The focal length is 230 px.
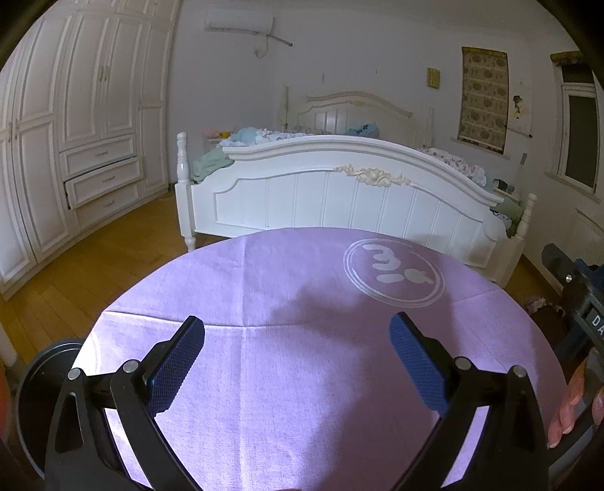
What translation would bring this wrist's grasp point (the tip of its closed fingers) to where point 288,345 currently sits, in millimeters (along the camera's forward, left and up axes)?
(67, 6, -49)

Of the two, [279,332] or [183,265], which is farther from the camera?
[183,265]

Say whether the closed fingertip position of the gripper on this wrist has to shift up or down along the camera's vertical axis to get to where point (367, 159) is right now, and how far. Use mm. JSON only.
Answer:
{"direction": "up", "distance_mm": 419}

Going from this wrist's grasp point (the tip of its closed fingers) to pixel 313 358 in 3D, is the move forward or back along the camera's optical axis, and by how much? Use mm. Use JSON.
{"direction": "forward", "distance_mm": 56}

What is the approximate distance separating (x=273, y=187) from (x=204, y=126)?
2.038 m

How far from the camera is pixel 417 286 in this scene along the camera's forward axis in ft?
0.929

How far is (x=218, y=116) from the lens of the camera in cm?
237.3

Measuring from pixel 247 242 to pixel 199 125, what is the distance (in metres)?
2.691

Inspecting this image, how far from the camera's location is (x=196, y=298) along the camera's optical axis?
232 millimetres

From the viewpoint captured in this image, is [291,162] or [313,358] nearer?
[313,358]

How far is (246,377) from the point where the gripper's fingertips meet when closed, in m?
0.083

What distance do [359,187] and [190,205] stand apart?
87.0 cm

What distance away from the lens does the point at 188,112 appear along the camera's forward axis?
2147mm

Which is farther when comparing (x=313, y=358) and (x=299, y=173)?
(x=299, y=173)

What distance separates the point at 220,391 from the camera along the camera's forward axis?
0.487 feet

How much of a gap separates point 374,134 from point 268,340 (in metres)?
2.818

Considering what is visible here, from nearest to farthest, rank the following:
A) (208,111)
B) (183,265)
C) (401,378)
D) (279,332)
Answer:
(401,378) < (279,332) < (183,265) < (208,111)

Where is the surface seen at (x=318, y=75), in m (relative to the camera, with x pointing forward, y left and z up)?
(2.343, -0.276, 2.242)

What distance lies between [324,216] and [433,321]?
34.27 inches

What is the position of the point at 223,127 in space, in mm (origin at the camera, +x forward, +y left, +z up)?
(2490, 898, 1527)

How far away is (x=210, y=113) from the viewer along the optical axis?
2302 mm

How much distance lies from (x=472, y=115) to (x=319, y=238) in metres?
3.095

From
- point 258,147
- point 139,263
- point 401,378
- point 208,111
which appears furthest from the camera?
point 208,111

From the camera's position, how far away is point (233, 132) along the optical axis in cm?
235.7

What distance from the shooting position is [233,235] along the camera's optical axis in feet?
3.972

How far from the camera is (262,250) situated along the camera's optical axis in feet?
1.063

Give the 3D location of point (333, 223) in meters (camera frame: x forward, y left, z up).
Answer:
(1.075, -0.175, 0.130)
